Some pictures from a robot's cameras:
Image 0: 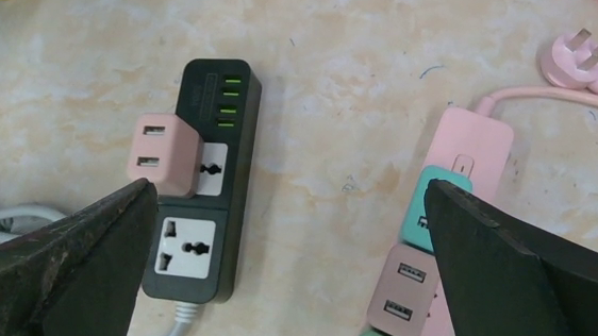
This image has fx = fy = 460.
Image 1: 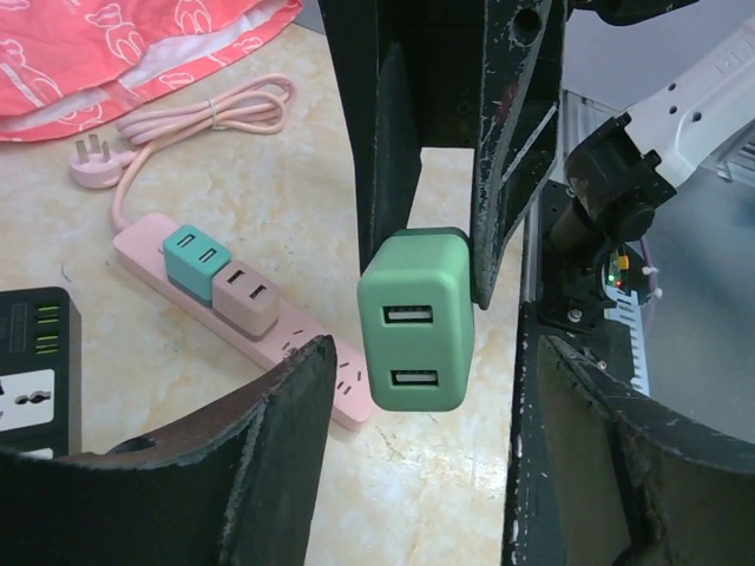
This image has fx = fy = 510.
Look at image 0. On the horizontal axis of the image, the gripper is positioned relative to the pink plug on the left.
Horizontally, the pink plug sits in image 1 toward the left.
